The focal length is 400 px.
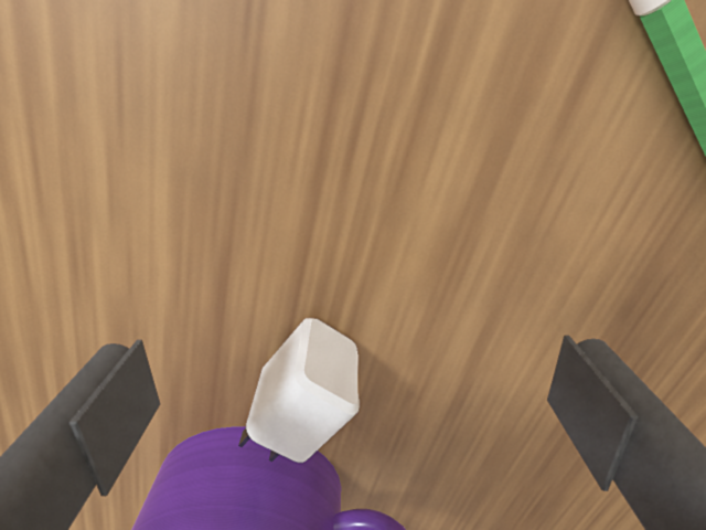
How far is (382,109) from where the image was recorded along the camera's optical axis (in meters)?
0.11

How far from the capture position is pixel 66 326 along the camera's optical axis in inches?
5.84

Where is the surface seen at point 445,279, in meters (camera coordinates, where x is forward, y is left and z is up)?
(0.140, -0.033, -0.005)

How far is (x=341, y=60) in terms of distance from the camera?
0.11 m

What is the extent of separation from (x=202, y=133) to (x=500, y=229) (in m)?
0.10

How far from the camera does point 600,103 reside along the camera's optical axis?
11.4cm

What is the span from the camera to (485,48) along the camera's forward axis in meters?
0.11

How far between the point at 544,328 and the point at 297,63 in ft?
0.41

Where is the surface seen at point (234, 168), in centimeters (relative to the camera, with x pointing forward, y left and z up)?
(12.2, 3.6, 3.0)

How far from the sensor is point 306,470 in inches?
6.58

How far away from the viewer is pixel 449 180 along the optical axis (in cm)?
12.4

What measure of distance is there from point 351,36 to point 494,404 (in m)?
0.15

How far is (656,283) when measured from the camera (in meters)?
0.14

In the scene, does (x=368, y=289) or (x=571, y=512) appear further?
(x=571, y=512)

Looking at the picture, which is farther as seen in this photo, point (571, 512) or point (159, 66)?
point (571, 512)

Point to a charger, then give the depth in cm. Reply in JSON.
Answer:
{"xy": [305, 392], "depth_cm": 11.6}

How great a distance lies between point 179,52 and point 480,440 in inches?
7.28

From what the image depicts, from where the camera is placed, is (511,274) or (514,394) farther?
(514,394)
